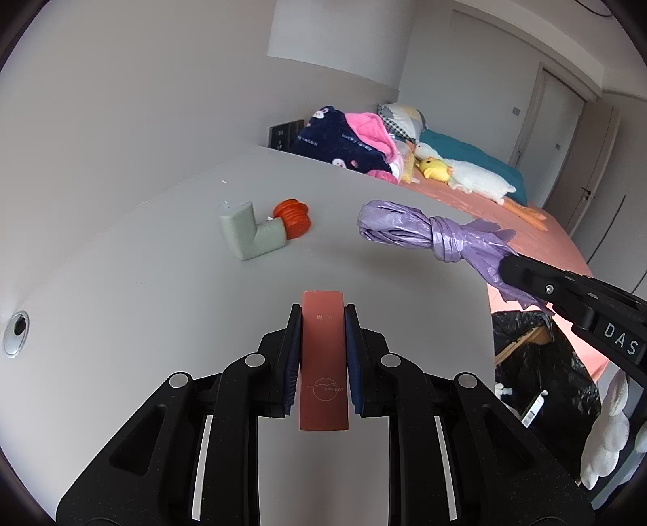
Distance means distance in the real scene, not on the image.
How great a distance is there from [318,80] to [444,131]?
2.425 m

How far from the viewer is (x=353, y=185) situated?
1.412ft

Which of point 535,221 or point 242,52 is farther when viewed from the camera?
point 535,221

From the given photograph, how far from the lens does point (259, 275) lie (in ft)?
0.783

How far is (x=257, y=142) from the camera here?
522 millimetres

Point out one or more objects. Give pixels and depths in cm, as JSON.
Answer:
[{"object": "flat reddish-brown box", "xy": [324, 364], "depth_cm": 9.8}, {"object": "orange ribbed cap", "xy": [293, 217], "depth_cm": 26.7}, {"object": "white table", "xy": [162, 291], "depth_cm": 20.0}]

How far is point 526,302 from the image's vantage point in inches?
4.78

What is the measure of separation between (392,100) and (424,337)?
2531 mm

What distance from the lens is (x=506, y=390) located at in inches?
17.05

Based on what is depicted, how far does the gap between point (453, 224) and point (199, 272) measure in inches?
8.86

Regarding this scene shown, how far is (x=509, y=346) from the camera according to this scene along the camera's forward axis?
1.472 ft

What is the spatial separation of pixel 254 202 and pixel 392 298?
226 millimetres

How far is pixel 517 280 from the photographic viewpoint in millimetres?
116

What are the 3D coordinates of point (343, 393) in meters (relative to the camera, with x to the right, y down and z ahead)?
(0.008, 0.056, 0.092)

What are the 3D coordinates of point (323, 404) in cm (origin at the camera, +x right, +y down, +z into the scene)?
(0.0, 6.0, 8.9)

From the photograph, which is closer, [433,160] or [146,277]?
[146,277]

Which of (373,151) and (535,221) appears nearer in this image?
(373,151)

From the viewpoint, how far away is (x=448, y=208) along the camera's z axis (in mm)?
434
